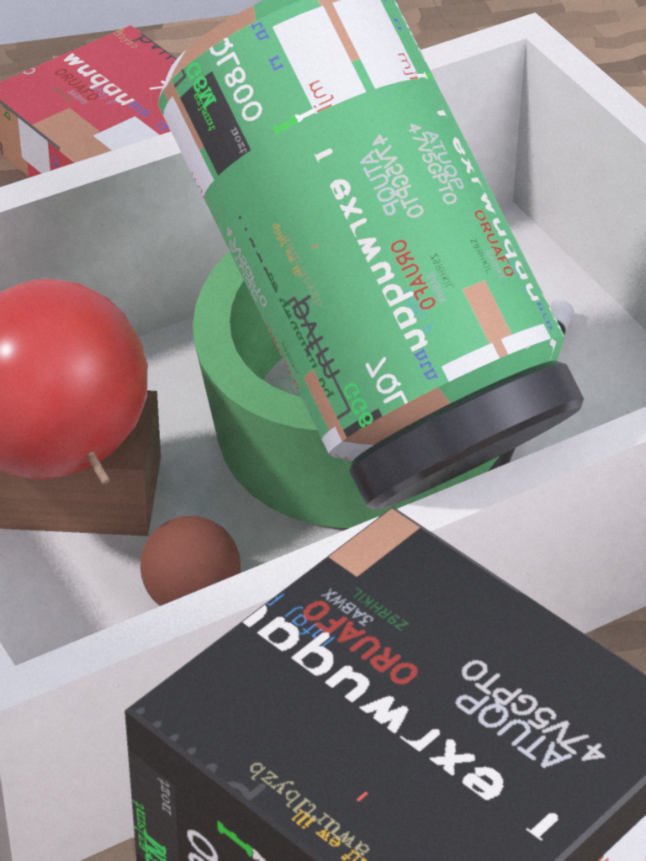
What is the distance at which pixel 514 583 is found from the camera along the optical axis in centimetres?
67.0

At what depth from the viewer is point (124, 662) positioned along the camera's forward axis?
0.600m

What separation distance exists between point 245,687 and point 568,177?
44.7 cm

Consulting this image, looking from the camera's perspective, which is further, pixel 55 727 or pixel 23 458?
pixel 23 458

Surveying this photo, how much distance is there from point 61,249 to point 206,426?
0.248ft

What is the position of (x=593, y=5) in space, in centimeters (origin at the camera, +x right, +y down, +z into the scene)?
(11.3, -17.7, 96.1)

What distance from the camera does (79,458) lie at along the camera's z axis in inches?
26.92

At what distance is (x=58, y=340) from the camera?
0.667 m

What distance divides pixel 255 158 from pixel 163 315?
0.173 metres

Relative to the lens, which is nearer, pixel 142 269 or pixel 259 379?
pixel 259 379

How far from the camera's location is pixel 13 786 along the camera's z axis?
0.608m

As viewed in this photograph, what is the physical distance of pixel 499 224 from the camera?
64.6 cm

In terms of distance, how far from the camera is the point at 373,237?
24.66 inches

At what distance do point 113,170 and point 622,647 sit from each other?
225 mm

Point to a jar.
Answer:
(368, 241)

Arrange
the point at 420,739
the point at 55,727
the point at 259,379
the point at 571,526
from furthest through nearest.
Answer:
the point at 259,379 → the point at 571,526 → the point at 55,727 → the point at 420,739

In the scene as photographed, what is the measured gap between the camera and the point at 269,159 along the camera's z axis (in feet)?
2.078

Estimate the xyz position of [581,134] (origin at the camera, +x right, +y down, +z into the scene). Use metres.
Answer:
(0.090, -0.102, 0.798)
